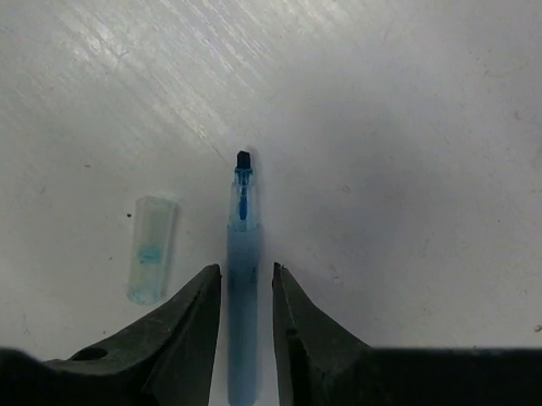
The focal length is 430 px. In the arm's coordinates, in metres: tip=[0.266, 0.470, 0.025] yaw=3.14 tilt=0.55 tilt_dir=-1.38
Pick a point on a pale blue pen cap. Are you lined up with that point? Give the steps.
Pale blue pen cap: at (151, 249)
Spot straight below the gripper: (247, 268)
Offset right in the picture ≈ -0.036 m
Offset up in the picture ≈ 0.005 m
Picture right, in the arm's axes = (cos(yaw), sin(yaw)) = (cos(3.14), sin(3.14)) = (-1.000, 0.002)
Picture up, in the arm's axes = (-sin(yaw), cos(yaw)) = (-0.002, -1.000)
Move = offset right * picture right + offset up * picture up = -0.036 * (-1.000, 0.002) + 0.005 * (-0.002, -1.000) = (0.036, -0.005) m
Goal = tip + move = (0.266, 0.470) + (0.036, -0.005) = (0.302, 0.465) m
Length of the move = sqrt(0.036^2 + (-0.005)^2) = 0.036 m
Lined up (within 0.02 m)? 0.036 >= 0.02, so no
